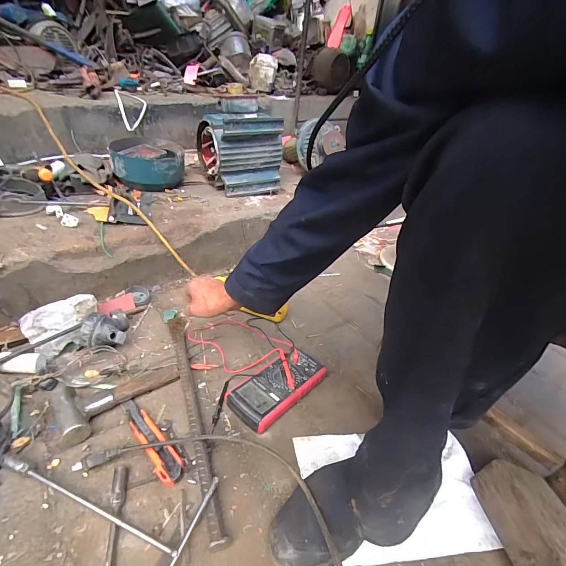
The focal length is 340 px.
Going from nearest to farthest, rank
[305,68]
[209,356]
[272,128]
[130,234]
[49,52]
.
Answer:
[209,356]
[130,234]
[272,128]
[49,52]
[305,68]

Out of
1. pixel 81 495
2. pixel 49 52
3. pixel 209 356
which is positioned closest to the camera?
pixel 81 495

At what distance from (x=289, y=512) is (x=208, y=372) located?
293 mm

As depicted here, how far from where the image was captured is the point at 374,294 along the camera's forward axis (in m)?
0.951

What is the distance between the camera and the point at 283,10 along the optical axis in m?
1.835

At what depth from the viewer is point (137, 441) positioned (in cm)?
50.4

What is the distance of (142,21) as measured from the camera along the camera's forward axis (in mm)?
1558

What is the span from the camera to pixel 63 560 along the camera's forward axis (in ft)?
1.235

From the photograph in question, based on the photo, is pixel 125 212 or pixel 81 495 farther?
pixel 125 212

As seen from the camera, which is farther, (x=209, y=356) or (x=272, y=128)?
(x=272, y=128)

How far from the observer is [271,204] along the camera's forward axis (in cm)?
101.6

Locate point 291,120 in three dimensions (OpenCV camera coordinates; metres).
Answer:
(0.034, -0.722, 1.554)

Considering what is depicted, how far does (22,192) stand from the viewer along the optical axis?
2.698ft

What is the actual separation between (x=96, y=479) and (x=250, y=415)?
0.765 ft

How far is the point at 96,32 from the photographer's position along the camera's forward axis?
6.804ft

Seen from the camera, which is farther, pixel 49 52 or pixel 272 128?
pixel 49 52

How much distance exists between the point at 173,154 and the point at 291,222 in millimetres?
778

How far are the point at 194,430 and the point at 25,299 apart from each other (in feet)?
1.520

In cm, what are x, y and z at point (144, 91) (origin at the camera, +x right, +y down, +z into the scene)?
(-52.1, -71.2, 128.6)

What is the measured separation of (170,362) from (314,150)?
0.827 m

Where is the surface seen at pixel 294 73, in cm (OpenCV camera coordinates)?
(5.1, -102.9, 173.2)

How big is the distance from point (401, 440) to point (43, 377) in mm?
584

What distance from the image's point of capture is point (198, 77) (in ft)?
4.782
